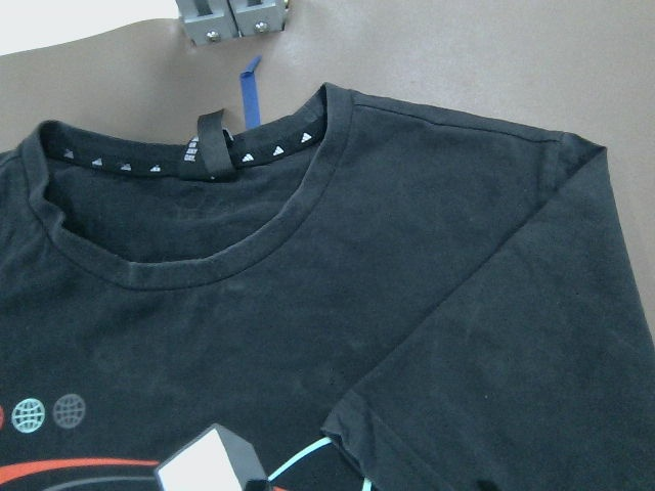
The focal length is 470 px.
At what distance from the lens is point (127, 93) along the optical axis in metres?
0.32

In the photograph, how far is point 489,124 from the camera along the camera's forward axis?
0.29 metres

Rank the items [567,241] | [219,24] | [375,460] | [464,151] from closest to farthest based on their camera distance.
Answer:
[375,460] → [567,241] → [464,151] → [219,24]

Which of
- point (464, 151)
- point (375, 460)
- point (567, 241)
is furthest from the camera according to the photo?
point (464, 151)

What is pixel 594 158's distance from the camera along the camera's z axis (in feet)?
0.90

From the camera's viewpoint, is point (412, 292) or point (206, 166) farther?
point (206, 166)

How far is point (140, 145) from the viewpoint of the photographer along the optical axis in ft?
0.98

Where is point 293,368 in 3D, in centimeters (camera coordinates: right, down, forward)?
(-1.9, 6.7, 25.3)

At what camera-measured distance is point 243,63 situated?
31.7 centimetres

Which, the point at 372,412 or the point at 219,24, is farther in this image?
the point at 219,24

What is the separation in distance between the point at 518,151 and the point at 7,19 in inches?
14.56

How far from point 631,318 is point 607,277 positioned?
23 mm

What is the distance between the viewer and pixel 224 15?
30.3 centimetres

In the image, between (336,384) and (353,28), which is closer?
(336,384)

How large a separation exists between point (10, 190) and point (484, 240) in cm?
29.0

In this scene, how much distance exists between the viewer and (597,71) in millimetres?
297

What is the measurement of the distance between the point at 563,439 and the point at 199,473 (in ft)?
0.59

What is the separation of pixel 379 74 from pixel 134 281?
0.654ft

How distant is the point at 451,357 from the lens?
24.5cm

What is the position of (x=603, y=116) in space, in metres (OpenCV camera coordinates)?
(0.167, -0.078, 0.287)

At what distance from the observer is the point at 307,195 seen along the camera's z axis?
0.916ft

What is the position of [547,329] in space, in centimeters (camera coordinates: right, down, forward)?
(11.2, 4.4, 24.2)

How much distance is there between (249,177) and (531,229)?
16.7cm
